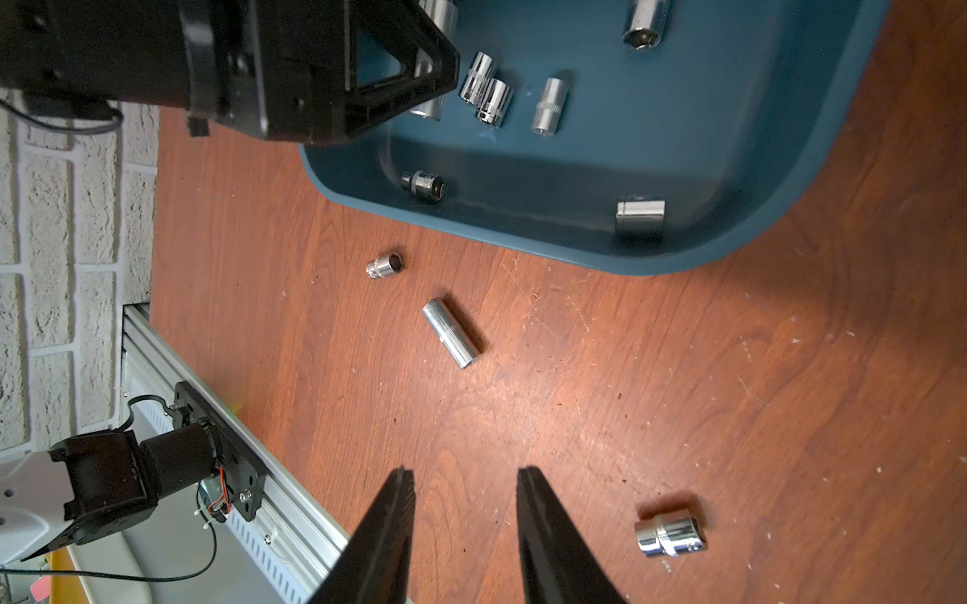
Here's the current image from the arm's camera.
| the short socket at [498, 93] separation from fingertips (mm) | 188 |
